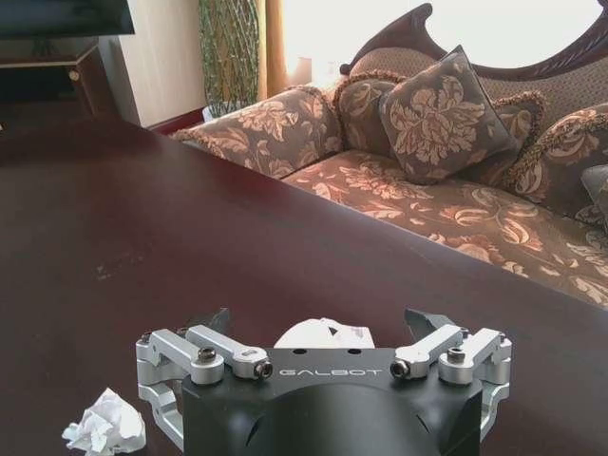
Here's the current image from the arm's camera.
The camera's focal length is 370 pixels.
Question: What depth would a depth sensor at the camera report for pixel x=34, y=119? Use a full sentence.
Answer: The estimated depth of pixel x=34, y=119 from the camera is 199.7 cm.

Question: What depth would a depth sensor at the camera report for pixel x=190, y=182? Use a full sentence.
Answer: The estimated depth of pixel x=190, y=182 from the camera is 49.3 cm.

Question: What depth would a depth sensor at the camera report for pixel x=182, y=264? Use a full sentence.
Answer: The estimated depth of pixel x=182, y=264 from the camera is 36.6 cm.

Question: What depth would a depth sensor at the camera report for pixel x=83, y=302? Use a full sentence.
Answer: The estimated depth of pixel x=83, y=302 from the camera is 32.7 cm.

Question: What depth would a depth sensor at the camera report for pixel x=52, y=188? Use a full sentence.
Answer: The estimated depth of pixel x=52, y=188 from the camera is 48.2 cm.

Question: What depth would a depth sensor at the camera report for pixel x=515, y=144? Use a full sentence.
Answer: The estimated depth of pixel x=515, y=144 from the camera is 115.6 cm.

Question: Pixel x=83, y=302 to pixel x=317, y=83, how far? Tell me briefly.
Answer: The 3D distance between pixel x=83, y=302 and pixel x=317, y=83 comes to 138.8 cm.

